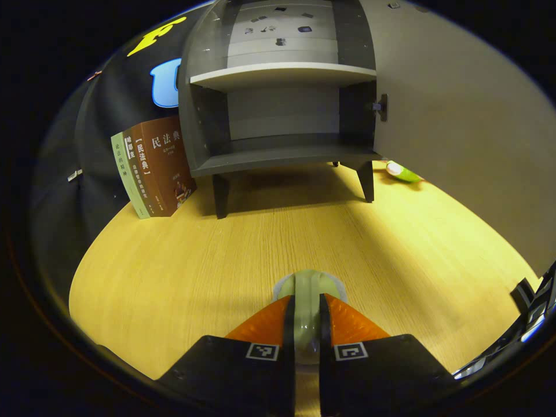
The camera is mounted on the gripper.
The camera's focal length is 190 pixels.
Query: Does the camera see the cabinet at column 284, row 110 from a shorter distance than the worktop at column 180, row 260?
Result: No
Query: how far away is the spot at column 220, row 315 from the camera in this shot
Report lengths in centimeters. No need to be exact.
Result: Approx. 20 centimeters
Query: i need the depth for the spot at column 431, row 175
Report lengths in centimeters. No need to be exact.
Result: Approx. 17 centimeters
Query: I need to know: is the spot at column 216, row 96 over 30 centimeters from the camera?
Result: Yes
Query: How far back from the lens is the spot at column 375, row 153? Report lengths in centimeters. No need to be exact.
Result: Approx. 30 centimeters
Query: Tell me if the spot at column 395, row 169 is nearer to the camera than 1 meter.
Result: Yes
